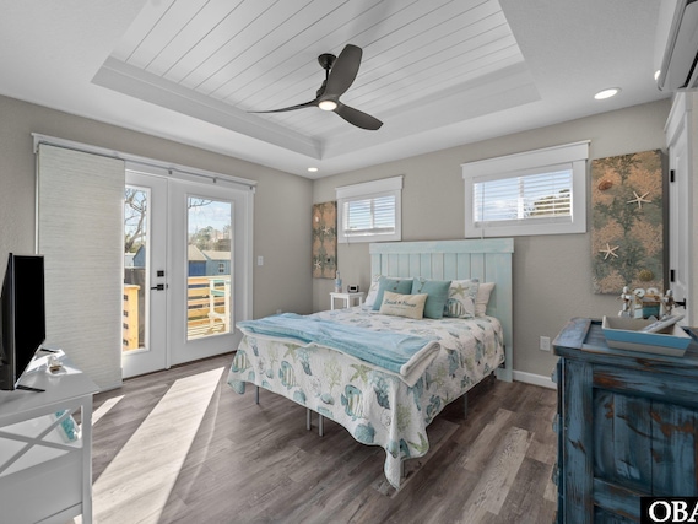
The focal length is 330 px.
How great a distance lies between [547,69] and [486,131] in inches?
41.5

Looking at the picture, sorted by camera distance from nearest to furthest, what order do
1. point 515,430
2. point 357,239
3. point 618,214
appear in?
point 515,430
point 618,214
point 357,239

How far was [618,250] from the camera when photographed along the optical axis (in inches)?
109

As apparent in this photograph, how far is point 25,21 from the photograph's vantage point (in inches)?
67.1

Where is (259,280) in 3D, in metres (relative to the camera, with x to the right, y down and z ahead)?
(-1.19, 0.24, 4.38)

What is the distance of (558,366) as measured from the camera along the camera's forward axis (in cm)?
106

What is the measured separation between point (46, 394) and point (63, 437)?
27 cm

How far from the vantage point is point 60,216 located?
267 centimetres

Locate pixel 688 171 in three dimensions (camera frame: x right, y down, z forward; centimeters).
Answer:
(186, -50, 189)

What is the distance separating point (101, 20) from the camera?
174 cm

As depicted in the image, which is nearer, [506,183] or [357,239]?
[506,183]

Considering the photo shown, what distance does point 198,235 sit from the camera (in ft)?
12.3

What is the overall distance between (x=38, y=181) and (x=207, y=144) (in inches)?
59.8

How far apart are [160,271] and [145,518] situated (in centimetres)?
242

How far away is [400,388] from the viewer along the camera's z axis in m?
1.76

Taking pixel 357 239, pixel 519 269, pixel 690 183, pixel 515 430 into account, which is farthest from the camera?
pixel 357 239

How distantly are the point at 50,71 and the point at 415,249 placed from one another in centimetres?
343

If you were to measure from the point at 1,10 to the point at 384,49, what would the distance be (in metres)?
2.12

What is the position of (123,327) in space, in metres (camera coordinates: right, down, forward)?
(-2.18, 0.63, 3.17)

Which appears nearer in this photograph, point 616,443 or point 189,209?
point 616,443

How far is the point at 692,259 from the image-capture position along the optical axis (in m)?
1.84

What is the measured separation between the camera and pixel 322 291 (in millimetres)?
5033

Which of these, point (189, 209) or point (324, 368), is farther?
point (189, 209)
